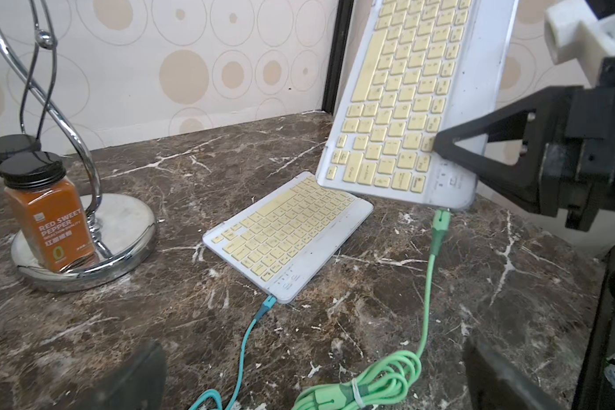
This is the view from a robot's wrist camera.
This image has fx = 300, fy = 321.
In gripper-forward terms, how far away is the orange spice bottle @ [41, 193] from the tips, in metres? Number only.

0.172

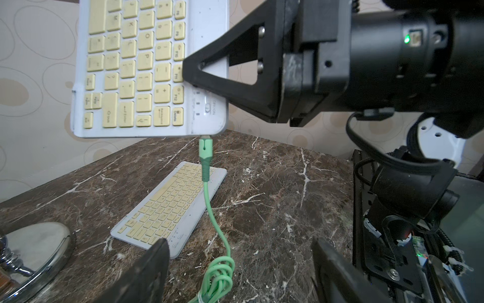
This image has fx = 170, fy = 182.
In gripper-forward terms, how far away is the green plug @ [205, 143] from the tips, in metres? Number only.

0.056

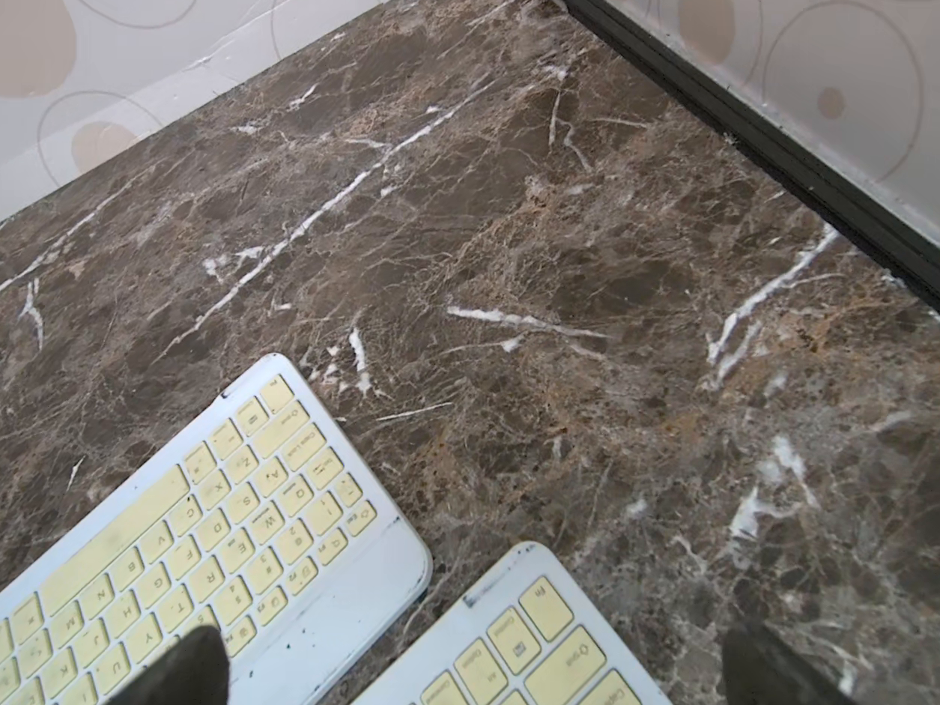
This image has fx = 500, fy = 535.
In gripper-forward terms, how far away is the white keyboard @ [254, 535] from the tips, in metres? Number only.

0.112

